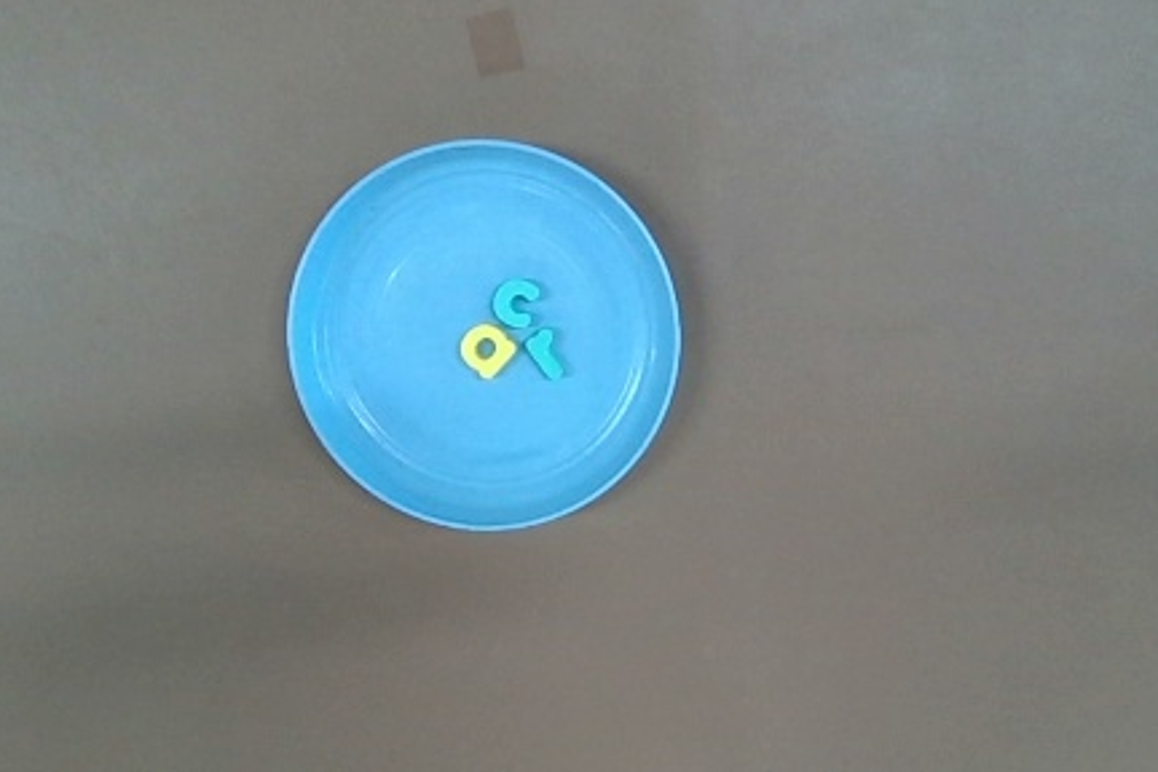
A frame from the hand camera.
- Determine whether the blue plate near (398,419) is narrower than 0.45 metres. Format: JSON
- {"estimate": true}
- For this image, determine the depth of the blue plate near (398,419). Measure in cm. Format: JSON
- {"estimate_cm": 55.0}
